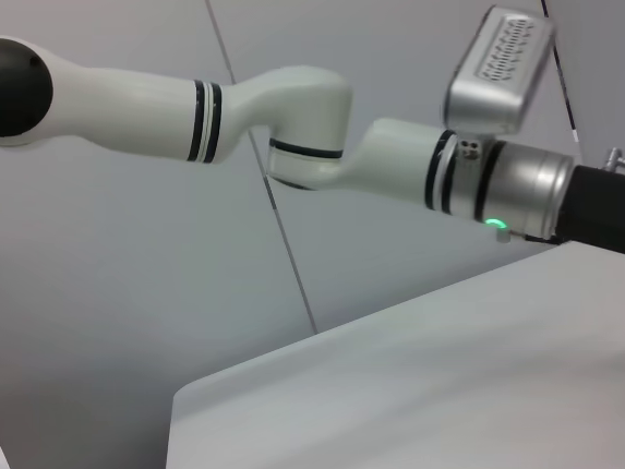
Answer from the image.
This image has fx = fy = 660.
Operator: How far does the camera sit from pixel (336, 219)?
Robot: Around 0.869 m.
Operator: How far is pixel (59, 463) from where the picture was taken?
Robot: Its depth is about 0.847 m.
Operator: How far apart, point to point, are pixel (298, 76) and pixel (482, 344)?
Robot: Straight line: 0.354 m.
